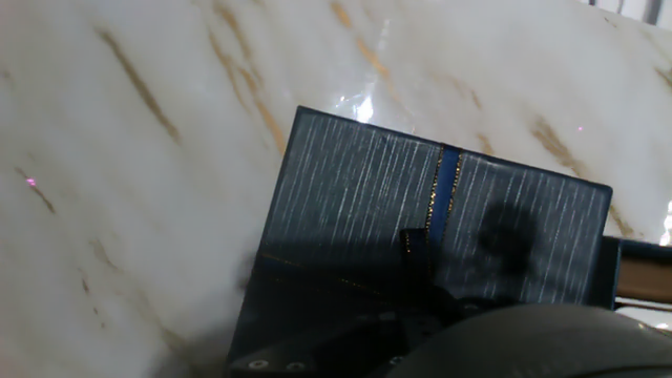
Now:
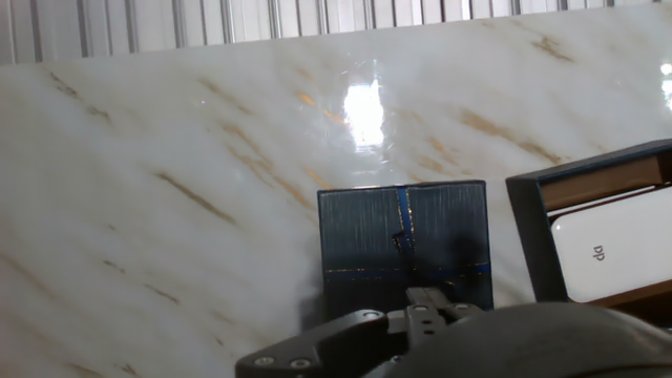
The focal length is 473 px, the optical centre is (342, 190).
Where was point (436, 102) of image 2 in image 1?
[508, 91]
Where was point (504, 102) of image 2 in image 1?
[593, 128]
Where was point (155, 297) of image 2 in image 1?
[26, 195]
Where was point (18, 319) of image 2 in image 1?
out of view
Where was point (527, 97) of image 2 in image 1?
[624, 133]
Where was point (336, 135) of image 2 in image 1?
[361, 80]
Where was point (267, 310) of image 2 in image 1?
[172, 274]
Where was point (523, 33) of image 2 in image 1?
[650, 50]
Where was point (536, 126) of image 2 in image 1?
[620, 175]
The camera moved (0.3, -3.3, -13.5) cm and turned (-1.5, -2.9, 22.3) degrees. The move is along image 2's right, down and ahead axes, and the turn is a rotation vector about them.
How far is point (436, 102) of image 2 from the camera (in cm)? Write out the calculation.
In image 1: (508, 91)
Lens distortion: small
With the camera's turn undone = (508, 91) rotated by (1.5, 2.9, -22.3) degrees = (482, 15)
Parallax in y = 15 − 102 = -87 px
Pixels from centre = 15 − 190 = -175 px
Depth = (focal length × move down − pixels from centre × move ahead) ÷ parallax = (473 × (-3.3) − (-175) × (-13.5)) ÷ (-87) = (-1560.9 − 2362.5) ÷ (-87) = -3923.4 ÷ (-87) = 45.1 cm
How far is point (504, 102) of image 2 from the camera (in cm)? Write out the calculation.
In image 1: (593, 128)
Lens distortion: small
With the camera's turn undone = (593, 128) rotated by (1.5, 2.9, -22.3) degrees = (579, 15)
Parallax in y = 15 − 102 = -87 px
Pixels from centre = 15 − 190 = -175 px
Depth = (focal length × move down − pixels from centre × move ahead) ÷ parallax = (473 × (-3.3) − (-175) × (-13.5)) ÷ (-87) = (-1560.9 − 2362.5) ÷ (-87) = -3923.4 ÷ (-87) = 45.1 cm
